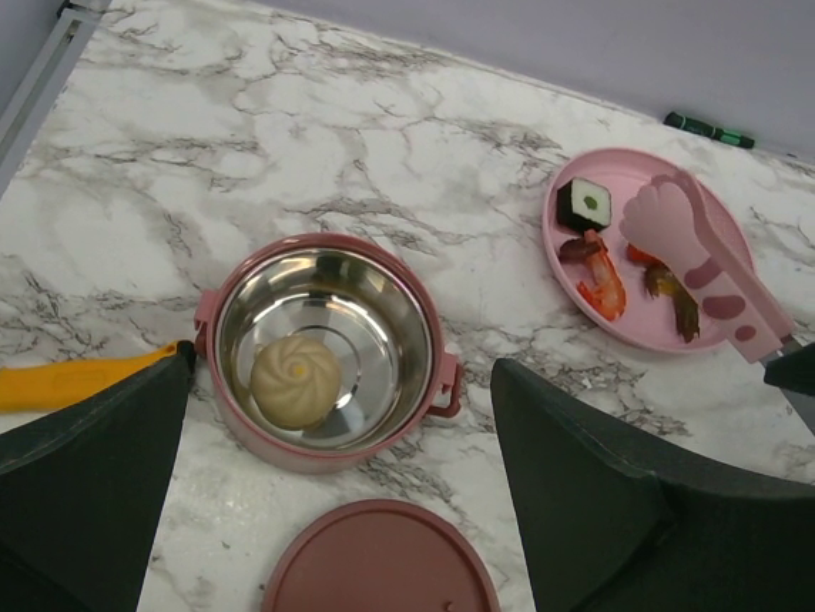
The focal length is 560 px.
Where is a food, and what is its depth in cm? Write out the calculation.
Pixel: (582, 201)
Endpoints: (584, 179), (584, 231)
Size in pixels = 231 − 179 = 52 px
Physical size ≈ 4.7 cm
Distance from the camera = focal length × physical size / size in pixels = 560 × 4.7 / 52 = 50.6 cm
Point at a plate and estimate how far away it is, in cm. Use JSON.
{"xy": [623, 171], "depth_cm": 52.3}
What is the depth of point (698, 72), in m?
0.537
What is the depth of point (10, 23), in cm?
46.1
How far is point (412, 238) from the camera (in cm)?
45.8
